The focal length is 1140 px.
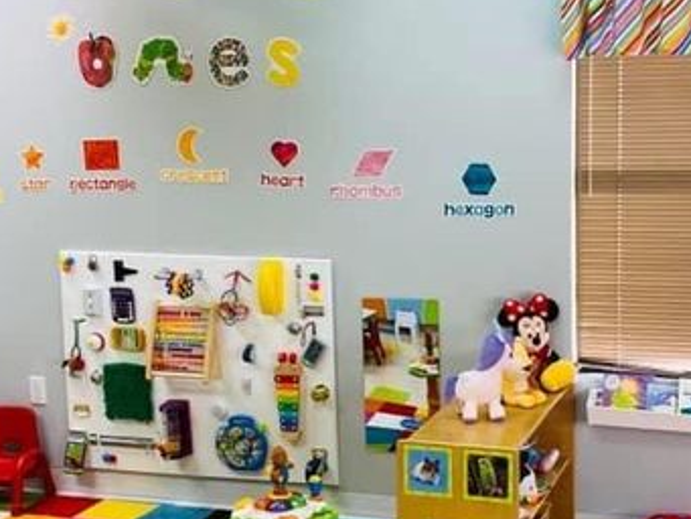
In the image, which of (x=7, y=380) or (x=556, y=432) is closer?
(x=556, y=432)

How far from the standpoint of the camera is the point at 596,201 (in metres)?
4.04

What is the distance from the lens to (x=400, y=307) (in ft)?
14.3

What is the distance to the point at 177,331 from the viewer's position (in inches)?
184

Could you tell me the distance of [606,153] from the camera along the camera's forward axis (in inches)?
157

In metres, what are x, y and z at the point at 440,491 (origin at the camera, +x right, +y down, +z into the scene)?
(0.29, 0.70, 3.42)

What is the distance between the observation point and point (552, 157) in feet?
13.3

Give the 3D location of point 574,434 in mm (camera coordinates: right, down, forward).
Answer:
(849, 650, 4149)

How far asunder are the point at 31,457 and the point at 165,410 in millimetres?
625

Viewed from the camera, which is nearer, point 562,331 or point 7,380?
point 562,331

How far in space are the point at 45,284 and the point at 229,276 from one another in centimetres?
87

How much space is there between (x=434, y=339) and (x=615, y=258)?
29.7 inches

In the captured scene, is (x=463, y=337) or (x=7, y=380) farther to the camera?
(x=7, y=380)

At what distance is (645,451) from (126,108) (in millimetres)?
2441

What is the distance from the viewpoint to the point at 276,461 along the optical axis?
13.0 ft

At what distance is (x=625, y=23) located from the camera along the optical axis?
3.81m

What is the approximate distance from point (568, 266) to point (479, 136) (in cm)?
58

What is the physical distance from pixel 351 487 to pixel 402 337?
67cm

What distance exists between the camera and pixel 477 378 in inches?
145

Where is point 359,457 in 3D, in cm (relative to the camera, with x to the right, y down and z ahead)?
(6, 78, 452)

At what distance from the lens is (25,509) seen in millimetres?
4851
